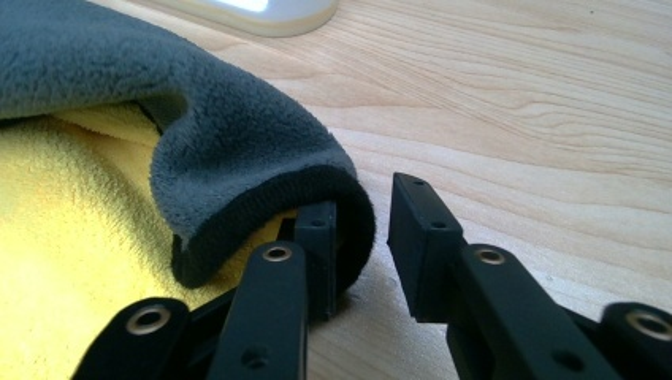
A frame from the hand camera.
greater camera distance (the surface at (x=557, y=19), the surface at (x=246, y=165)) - the surface at (x=557, y=19)
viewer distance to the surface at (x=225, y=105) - 81 mm
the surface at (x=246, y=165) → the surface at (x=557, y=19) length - 210 mm
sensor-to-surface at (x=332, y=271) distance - 77 mm
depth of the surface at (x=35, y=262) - 115 mm
